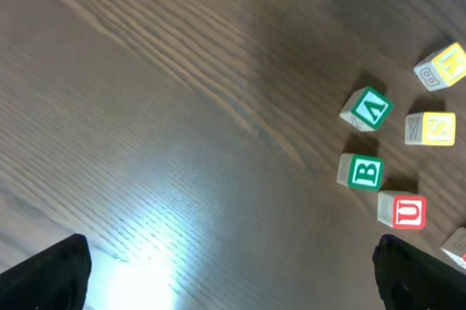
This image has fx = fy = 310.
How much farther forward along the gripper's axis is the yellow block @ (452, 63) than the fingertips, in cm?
Approx. 21.3 centimetres
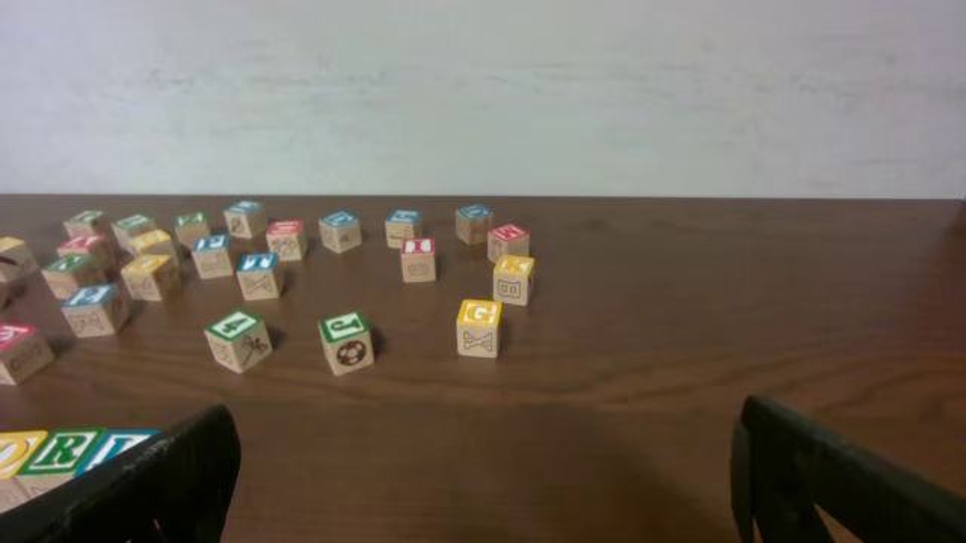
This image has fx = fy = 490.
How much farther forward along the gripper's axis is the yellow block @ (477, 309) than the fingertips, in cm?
Approx. 24.1 centimetres
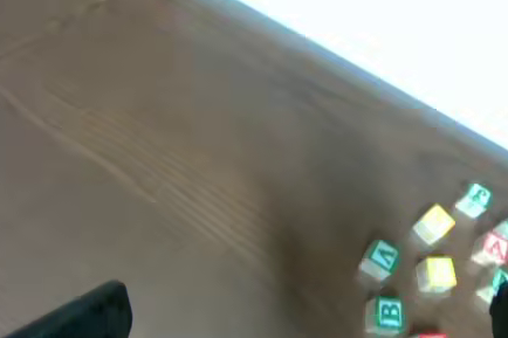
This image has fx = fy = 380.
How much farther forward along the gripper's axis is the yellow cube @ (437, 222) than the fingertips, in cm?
Approx. 29.7 centimetres
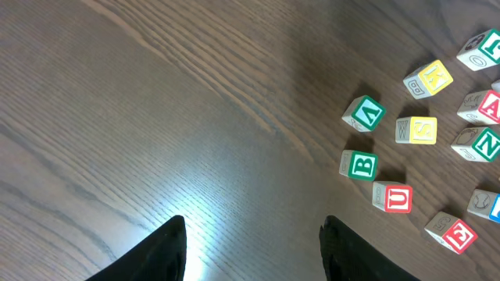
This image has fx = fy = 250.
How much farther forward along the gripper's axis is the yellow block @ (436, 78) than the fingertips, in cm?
Approx. 21.3 centimetres
